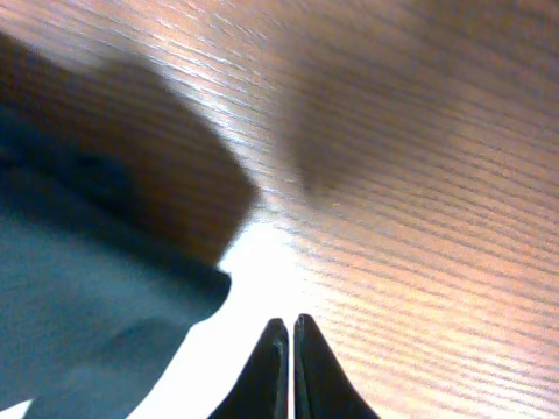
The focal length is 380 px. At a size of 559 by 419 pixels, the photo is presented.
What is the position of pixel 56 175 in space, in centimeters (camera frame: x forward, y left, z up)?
(12.3, 7.2, 1.1)

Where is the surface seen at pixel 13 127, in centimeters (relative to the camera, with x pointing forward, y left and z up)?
(11.9, 8.3, 2.6)

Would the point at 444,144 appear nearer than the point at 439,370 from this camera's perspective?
Yes

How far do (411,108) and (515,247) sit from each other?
6.6 cm

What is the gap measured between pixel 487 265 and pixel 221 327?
102 mm

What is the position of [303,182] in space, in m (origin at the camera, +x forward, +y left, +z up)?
(0.127, -0.008, 0.009)

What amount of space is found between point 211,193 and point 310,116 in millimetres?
41

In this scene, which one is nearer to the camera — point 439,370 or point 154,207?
point 154,207

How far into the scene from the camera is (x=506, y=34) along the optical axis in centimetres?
11.4

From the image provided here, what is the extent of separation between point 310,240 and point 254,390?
77 mm

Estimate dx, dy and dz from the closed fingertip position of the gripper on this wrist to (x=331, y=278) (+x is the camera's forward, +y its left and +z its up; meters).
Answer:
(0.043, -0.017, 0.009)

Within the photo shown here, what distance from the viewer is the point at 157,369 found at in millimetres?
146

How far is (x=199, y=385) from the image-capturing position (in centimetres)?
15.1

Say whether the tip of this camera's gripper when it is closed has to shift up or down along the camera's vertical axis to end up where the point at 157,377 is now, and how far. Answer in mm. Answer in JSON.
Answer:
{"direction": "down", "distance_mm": 31}

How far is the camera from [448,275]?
139 millimetres

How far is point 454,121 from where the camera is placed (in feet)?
0.400

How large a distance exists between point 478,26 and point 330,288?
0.099 metres

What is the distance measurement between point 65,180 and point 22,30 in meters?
0.045

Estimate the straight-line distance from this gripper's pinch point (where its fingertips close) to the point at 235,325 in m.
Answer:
0.053

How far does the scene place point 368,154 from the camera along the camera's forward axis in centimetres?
12.5

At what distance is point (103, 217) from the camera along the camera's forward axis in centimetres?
12.6

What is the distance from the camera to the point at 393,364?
5.91 inches

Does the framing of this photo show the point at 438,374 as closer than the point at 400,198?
No

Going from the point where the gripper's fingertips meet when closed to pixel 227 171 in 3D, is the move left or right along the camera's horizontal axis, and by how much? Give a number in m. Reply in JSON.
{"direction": "left", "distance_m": 0.019}

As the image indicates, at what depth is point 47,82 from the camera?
0.381ft
